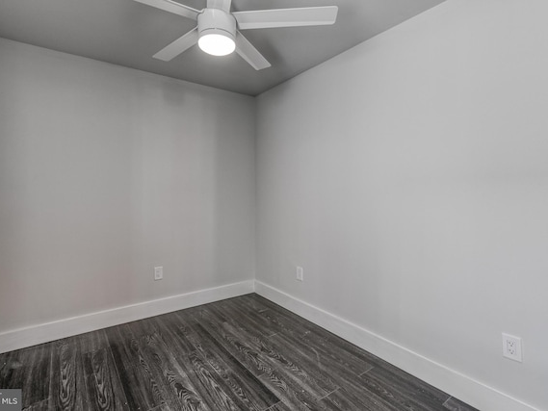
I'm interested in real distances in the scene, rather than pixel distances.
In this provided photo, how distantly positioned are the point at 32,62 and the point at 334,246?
2833mm

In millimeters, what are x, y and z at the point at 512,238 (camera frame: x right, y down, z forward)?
(1238, 170, 1541)

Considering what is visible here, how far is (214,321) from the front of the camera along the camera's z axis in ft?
8.64

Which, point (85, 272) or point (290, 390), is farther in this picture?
point (85, 272)

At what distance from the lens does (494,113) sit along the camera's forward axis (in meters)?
1.59

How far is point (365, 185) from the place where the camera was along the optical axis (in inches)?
88.2

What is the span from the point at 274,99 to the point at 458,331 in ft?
8.49

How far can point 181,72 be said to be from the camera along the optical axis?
2.69 m

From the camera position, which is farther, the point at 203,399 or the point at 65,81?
the point at 65,81

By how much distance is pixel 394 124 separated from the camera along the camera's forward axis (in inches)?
80.7

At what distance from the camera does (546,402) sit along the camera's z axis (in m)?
1.45

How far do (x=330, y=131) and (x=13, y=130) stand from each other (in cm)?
249

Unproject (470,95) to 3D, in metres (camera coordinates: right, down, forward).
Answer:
(1.11, -0.63, 1.68)

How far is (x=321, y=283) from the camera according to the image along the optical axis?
103 inches

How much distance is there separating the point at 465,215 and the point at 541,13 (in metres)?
1.04

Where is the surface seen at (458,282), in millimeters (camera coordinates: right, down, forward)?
(1092, 456, 1744)

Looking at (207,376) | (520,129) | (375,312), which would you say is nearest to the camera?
(520,129)

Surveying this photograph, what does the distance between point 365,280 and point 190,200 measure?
1855mm

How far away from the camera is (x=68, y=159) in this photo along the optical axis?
2.31 m

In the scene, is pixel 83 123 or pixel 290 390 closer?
pixel 290 390

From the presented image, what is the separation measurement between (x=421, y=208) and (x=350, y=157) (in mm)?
691

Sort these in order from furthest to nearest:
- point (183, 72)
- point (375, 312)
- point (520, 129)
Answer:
point (183, 72) > point (375, 312) > point (520, 129)

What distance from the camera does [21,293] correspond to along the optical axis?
7.05 ft
